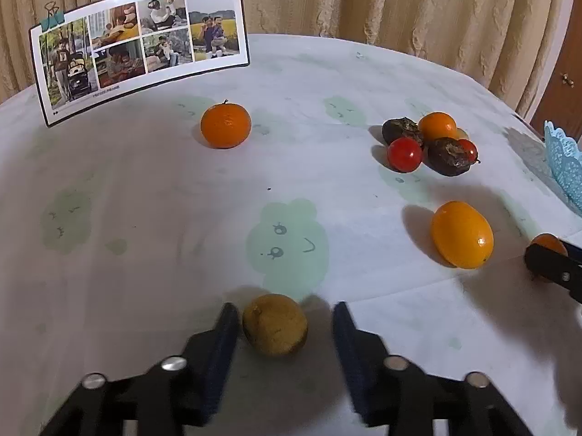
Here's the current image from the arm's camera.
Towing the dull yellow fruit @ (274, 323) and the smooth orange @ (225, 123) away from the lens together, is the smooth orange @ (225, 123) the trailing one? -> No
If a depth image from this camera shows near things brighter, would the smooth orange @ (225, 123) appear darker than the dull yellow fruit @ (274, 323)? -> Yes
